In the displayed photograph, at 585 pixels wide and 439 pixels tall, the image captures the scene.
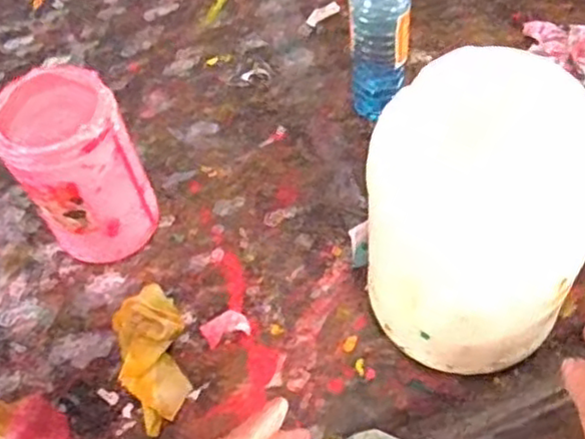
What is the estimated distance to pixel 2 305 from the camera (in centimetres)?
65.9

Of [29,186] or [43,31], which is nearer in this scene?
[29,186]

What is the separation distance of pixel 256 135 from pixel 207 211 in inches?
4.00

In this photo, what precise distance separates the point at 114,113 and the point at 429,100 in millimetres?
257

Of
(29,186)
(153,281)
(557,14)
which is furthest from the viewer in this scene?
(557,14)

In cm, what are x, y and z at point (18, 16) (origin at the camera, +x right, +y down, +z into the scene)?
(-32.3, -24.3, 85.3)

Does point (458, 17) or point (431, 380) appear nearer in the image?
point (431, 380)

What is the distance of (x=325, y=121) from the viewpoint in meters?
0.73

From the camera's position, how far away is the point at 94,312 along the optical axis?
2.117ft

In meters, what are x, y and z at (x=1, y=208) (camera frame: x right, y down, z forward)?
(-0.282, -0.012, 0.712)

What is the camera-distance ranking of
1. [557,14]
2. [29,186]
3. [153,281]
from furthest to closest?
1. [557,14]
2. [153,281]
3. [29,186]

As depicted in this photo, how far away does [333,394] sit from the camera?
1.919 feet

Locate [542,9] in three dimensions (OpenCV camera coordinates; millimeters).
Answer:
(300, -252, 802)

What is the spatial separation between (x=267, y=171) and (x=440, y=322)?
0.28m

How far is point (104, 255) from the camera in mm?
653

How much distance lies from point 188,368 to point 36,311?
0.15 m

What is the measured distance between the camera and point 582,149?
430 millimetres

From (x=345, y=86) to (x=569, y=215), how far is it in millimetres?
371

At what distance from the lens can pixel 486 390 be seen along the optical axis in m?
0.58

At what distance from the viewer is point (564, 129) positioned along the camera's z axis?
431 millimetres

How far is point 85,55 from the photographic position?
81.6cm

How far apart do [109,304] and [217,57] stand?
31.3 centimetres

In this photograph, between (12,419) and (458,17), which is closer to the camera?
(12,419)
